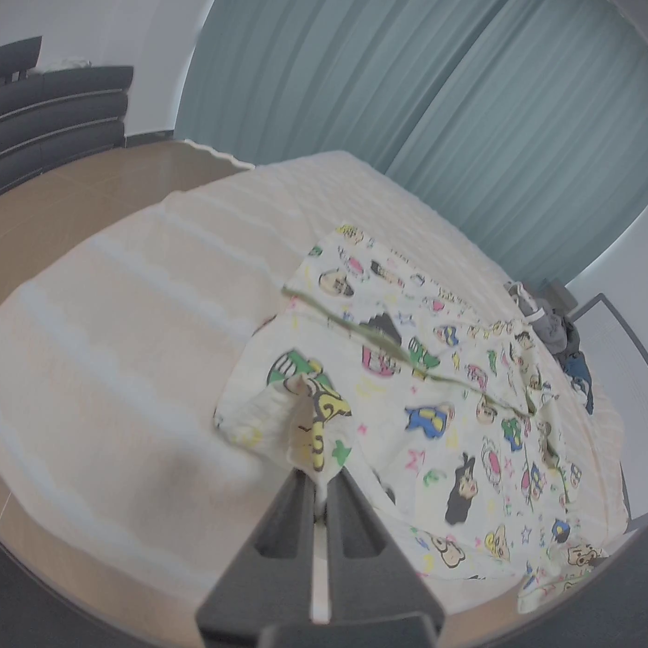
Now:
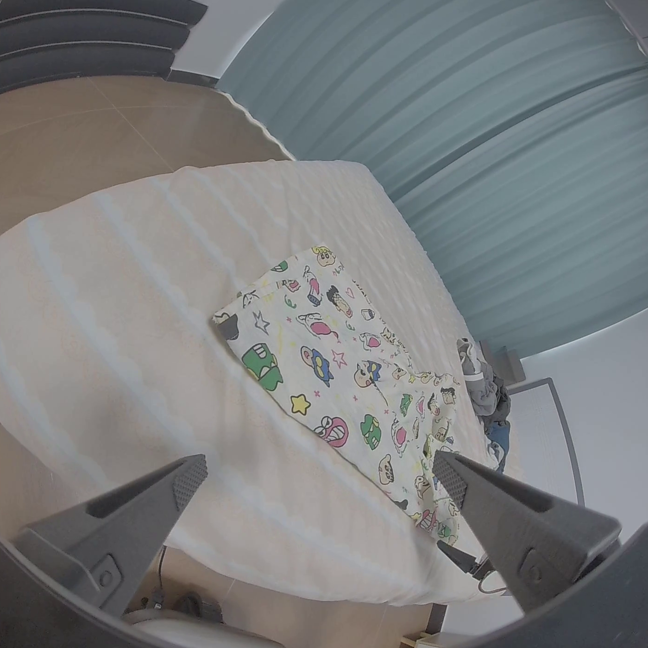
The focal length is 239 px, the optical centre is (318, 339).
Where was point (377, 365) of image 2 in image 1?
[452, 328]
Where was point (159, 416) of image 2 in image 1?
[236, 465]
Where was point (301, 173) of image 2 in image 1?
[291, 169]
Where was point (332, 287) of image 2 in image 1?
[373, 262]
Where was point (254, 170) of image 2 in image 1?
[245, 176]
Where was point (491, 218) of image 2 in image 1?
[484, 155]
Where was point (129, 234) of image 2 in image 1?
[135, 263]
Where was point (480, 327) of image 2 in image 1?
[515, 267]
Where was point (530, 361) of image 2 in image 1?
[575, 285]
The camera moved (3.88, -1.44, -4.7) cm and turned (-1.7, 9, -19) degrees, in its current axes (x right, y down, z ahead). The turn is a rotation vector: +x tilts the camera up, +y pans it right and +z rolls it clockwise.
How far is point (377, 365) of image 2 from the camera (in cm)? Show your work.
In image 1: (452, 328)
Lens distortion: too large to triangulate
Depth: about 38.6 cm
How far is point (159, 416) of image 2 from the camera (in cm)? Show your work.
In image 1: (236, 465)
Lens distortion: too large to triangulate
Depth: about 15.5 cm
